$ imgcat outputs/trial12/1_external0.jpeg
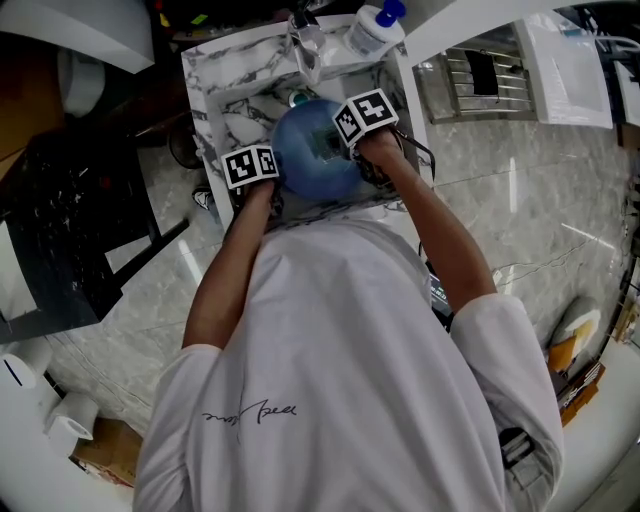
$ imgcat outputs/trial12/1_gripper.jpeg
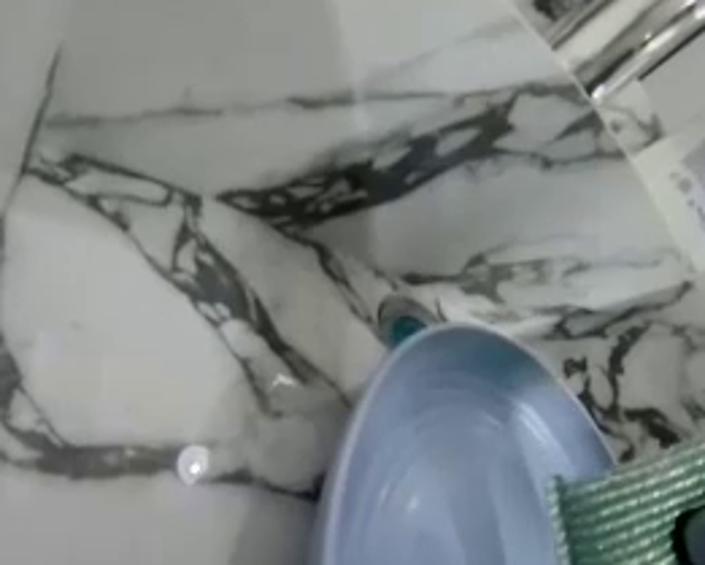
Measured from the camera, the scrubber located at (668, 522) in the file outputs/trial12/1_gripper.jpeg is 112 mm away.
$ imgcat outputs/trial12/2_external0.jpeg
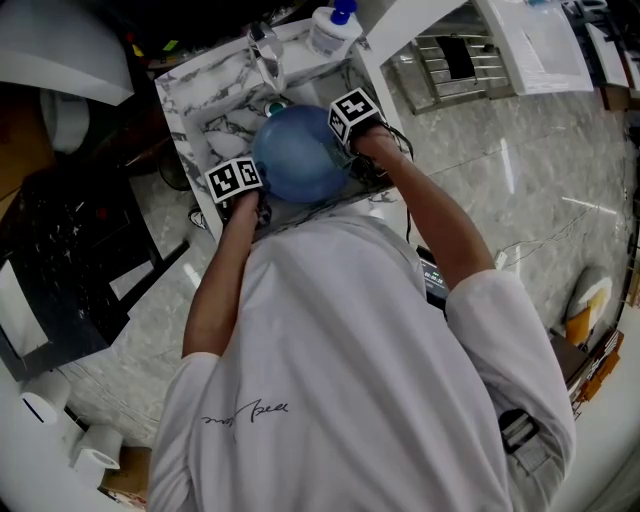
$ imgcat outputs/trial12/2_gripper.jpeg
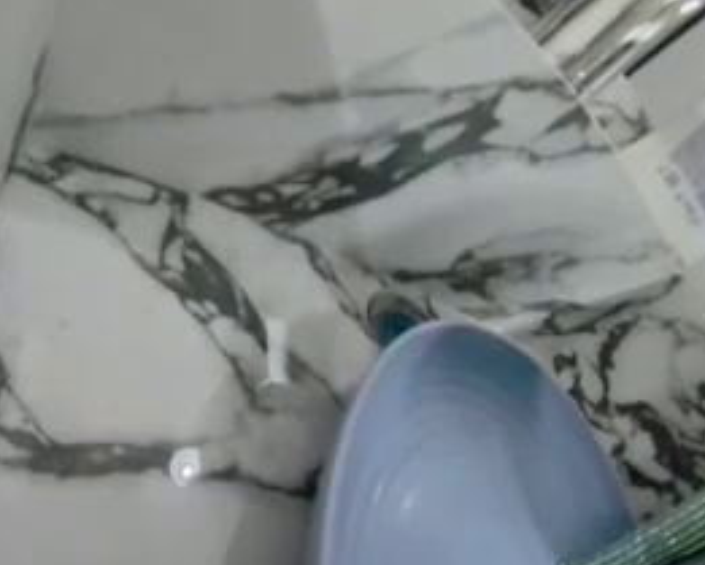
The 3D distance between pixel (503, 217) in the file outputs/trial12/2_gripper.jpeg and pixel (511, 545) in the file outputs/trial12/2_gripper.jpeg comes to 162 mm.
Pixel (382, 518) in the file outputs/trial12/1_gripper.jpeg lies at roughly 119 mm from the camera.
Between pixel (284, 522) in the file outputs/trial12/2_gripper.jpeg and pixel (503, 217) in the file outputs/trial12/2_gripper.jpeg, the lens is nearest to pixel (284, 522) in the file outputs/trial12/2_gripper.jpeg.
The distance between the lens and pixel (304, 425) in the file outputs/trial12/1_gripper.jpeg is 135 mm.
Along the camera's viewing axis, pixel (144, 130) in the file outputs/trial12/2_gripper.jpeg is 148 mm out.
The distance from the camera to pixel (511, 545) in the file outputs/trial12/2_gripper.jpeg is 156 mm.
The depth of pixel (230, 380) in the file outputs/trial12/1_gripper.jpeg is 128 mm.
